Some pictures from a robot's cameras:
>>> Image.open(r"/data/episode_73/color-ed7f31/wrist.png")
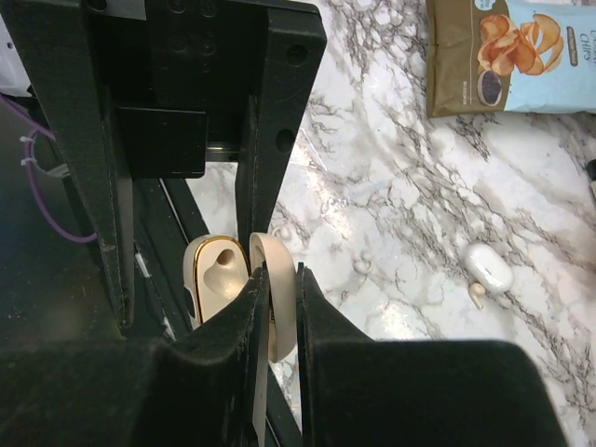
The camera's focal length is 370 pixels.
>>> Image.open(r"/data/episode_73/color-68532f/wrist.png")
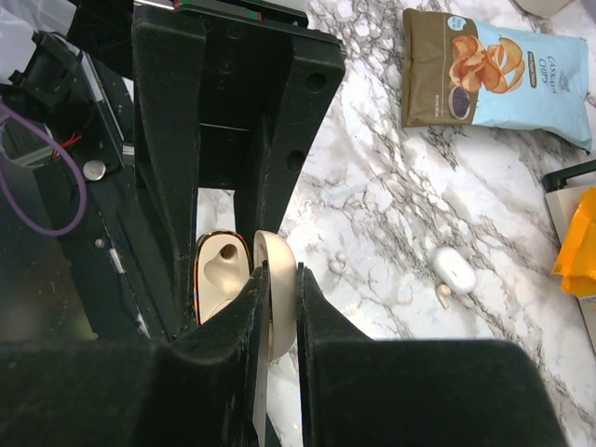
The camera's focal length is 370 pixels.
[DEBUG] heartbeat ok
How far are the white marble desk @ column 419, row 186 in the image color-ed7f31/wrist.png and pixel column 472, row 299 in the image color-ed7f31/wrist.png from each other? 15.9 centimeters.
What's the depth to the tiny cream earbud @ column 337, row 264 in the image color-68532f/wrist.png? 49.0 centimeters.
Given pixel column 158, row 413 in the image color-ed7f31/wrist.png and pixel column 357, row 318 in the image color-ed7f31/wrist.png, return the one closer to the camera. Pixel column 158, row 413 in the image color-ed7f31/wrist.png.
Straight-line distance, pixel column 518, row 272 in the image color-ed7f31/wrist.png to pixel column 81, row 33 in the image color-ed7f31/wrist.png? 50.6 centimeters.
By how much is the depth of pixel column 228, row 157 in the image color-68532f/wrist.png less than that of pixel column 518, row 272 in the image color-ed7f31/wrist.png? 27.9 centimeters.
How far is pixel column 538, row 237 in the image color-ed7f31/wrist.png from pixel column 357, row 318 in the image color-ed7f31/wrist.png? 25.7 centimeters.
